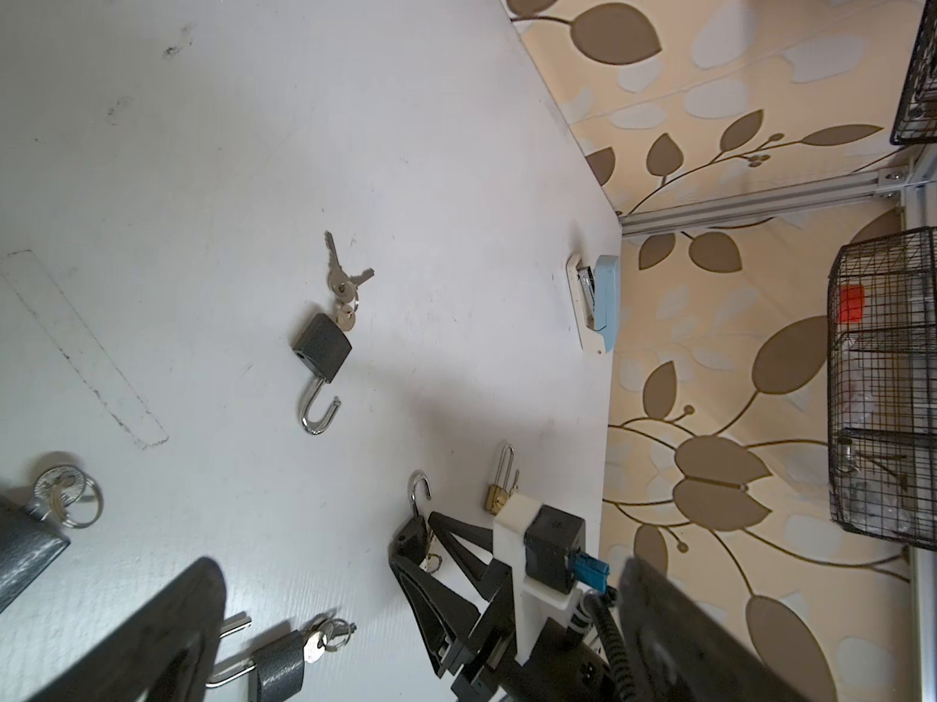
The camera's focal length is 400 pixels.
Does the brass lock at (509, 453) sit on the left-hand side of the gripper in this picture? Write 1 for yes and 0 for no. 0
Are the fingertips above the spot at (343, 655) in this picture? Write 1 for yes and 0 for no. 1
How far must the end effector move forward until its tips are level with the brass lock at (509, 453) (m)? 0.298 m
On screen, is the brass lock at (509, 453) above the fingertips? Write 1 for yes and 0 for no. 1
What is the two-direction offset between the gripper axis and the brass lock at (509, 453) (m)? 0.103 m to the right / 0.209 m down
